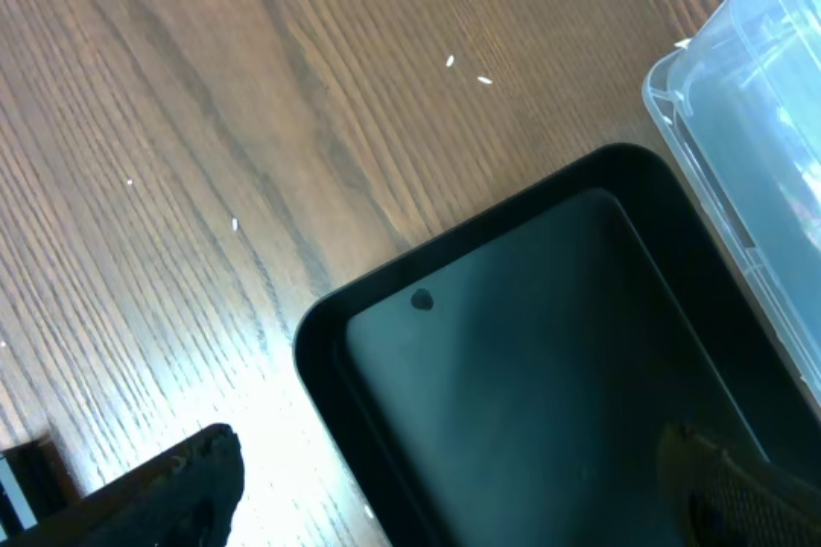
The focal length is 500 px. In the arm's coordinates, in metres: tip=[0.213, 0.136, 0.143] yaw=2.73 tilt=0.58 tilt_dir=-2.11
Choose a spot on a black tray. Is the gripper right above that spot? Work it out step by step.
Black tray: pixel (502, 362)
Where the gripper would land: (418, 377)
Offset right in the image ≈ 0.042 m
Offset up in the image ≈ 0.008 m
Image right, in the arm's axes = (cos(yaw), sin(yaw)) = (cos(2.73), sin(2.73)) = (-0.916, 0.400)
Image up, in the arm's axes = (-sin(yaw), cos(yaw)) = (-0.400, -0.916)
Move = offset right · image right + offset up · image up = 0.042 · (-0.916, 0.400) + 0.008 · (-0.400, -0.916) = (-0.042, 0.009) m
Goal = tip + move = (0.213, 0.136) + (-0.042, 0.009) = (0.171, 0.145) m
Distance to move = √((-0.042)² + 0.009²) = 0.043 m
Lined up (within 0.02 m)? 0.043 ≥ 0.02, so no
